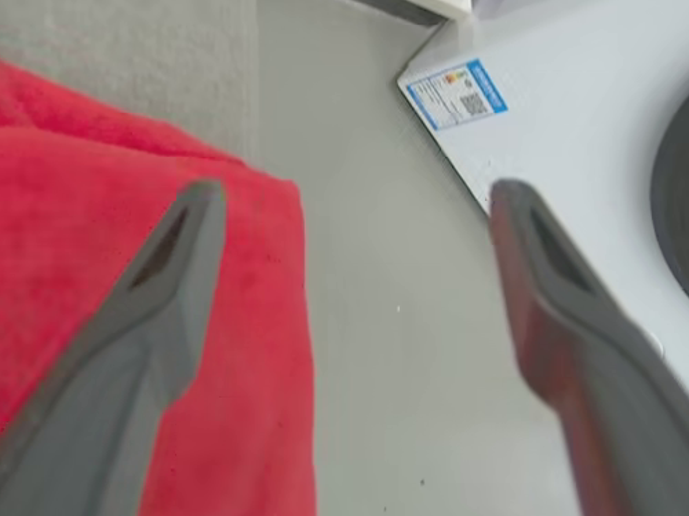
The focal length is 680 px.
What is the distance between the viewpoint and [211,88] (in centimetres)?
25.7

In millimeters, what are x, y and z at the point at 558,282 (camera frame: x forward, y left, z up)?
(84, -26, -3)

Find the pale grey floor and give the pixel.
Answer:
(382, 443)

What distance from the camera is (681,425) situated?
7.0 cm

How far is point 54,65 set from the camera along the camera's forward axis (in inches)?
8.00

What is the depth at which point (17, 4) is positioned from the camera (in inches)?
7.72

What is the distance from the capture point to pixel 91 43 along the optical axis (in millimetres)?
215

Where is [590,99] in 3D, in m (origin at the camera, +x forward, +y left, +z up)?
(0.583, -0.218, 0.141)

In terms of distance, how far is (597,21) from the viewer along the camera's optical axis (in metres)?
0.528

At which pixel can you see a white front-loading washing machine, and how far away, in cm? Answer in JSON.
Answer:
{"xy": [600, 87], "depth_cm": 56.9}

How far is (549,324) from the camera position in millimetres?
83

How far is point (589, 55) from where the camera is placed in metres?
0.553
